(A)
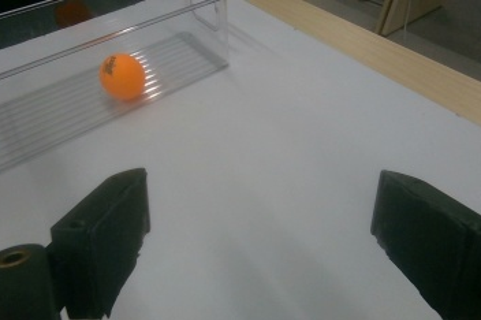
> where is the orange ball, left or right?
left
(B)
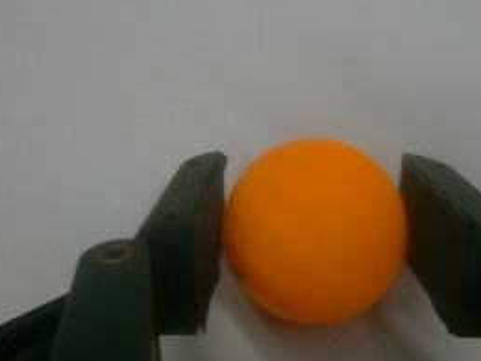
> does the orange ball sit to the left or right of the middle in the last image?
right
